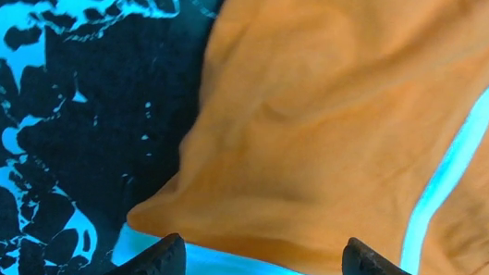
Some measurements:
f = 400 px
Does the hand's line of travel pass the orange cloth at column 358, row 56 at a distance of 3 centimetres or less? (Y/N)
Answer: N
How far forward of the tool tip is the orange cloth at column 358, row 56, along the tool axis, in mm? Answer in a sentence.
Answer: Depth-wise, along the approach, the orange cloth at column 358, row 56 lies in front of the fingers by 42 millimetres.
